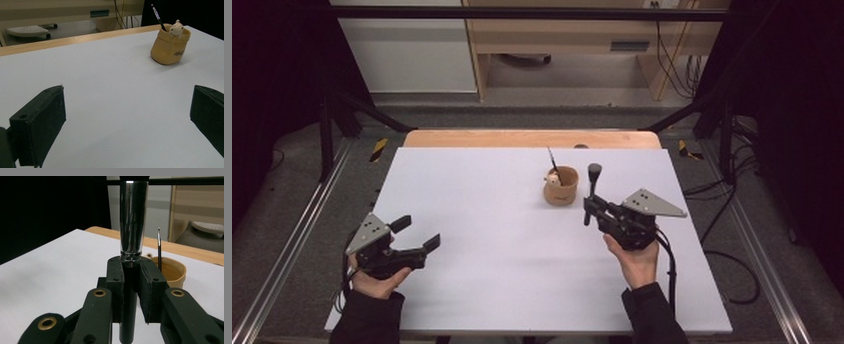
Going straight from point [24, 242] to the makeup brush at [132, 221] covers 1.30 m.
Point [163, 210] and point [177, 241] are 0.45 m apart.
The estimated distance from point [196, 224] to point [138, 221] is 2.03 m.
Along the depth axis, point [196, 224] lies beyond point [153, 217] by 0.25 m.
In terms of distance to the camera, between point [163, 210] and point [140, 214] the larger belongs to point [163, 210].
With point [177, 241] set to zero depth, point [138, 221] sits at -1.64 m.
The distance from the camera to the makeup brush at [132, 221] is 0.07 m.
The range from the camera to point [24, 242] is 1.18 m.
